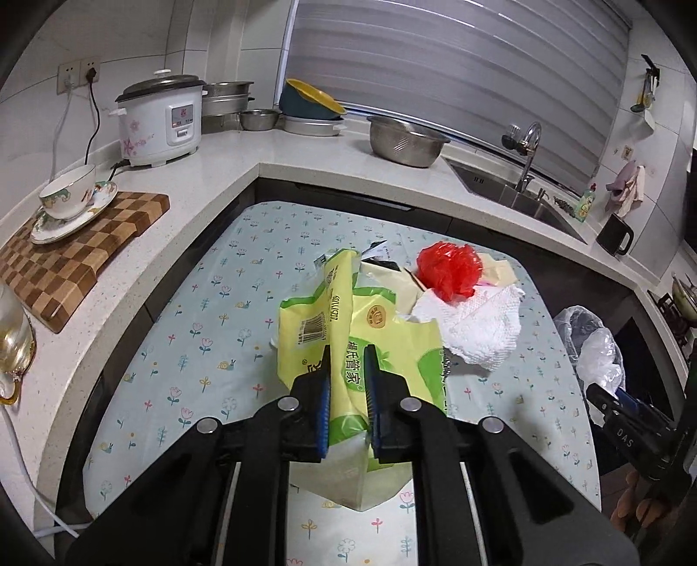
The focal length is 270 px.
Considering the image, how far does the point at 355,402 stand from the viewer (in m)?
0.091

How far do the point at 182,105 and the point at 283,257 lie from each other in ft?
1.541

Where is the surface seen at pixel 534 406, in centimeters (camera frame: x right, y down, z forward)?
(26.3, 17.7, 28.4)

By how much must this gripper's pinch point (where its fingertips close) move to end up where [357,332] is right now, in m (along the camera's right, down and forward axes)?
(0.004, -0.012, -0.011)

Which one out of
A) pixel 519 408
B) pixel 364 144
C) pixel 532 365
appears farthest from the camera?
pixel 364 144

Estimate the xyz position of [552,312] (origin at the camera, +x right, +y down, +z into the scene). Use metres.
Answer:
(0.781, 0.117, 0.814)

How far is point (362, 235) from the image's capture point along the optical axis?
52.9 centimetres

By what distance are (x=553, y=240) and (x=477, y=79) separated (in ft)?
2.540

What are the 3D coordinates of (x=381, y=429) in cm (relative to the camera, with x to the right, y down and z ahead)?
(0.9, 4.2, 6.7)

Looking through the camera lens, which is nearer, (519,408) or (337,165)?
(519,408)

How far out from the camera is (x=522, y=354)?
35.6 cm

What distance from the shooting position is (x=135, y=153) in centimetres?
43.8

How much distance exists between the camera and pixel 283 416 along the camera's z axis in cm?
7.0

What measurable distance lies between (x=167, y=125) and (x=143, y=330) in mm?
481

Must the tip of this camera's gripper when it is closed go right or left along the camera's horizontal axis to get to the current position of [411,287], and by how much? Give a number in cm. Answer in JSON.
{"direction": "right", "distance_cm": 7.6}

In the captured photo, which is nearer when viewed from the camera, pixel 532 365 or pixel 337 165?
pixel 532 365

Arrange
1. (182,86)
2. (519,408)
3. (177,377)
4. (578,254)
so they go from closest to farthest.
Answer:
(177,377)
(519,408)
(182,86)
(578,254)

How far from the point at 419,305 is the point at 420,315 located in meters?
0.015

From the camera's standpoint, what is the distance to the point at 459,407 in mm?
282

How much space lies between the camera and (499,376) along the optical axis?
321mm

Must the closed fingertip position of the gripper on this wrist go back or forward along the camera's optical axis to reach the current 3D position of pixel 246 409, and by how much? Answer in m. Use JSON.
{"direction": "forward", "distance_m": 0.115}

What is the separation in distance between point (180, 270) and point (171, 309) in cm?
7.2

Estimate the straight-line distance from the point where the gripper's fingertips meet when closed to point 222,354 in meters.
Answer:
0.224

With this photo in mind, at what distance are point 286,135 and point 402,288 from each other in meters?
0.759

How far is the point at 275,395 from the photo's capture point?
0.863 ft

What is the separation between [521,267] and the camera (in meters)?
0.567

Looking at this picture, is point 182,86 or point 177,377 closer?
point 177,377
